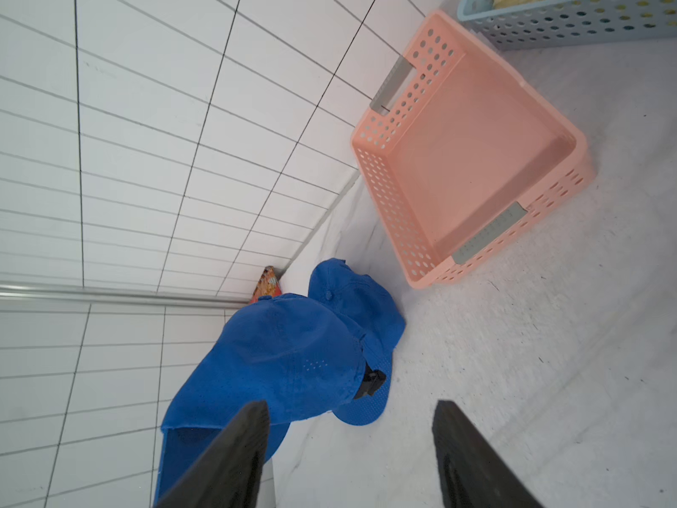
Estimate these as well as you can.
Q: I want to know how far the surface at column 288, row 233 is from the camera. I need it in millimeters. Tell me briefly.
A: Roughly 770 mm from the viewpoint.
Q: Compute the norm of the vector from the surface at column 151, row 288 to the surface at column 87, row 458. I need it in millimeters. Tell me briefly.
A: Approximately 373 mm.
Q: From this vantage point, how far off is the surface at column 645, row 341, in millimeters? Tell me briefly.
A: Maybe 233 mm.
